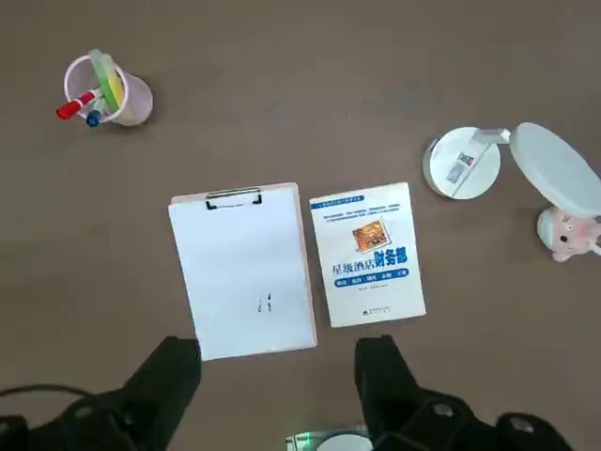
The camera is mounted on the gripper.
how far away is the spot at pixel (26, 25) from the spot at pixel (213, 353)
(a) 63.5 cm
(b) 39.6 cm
a
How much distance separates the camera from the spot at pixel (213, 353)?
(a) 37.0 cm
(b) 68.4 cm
b
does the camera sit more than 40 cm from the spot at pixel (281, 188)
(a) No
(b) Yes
b
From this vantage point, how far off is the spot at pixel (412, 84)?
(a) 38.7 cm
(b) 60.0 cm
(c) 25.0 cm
b
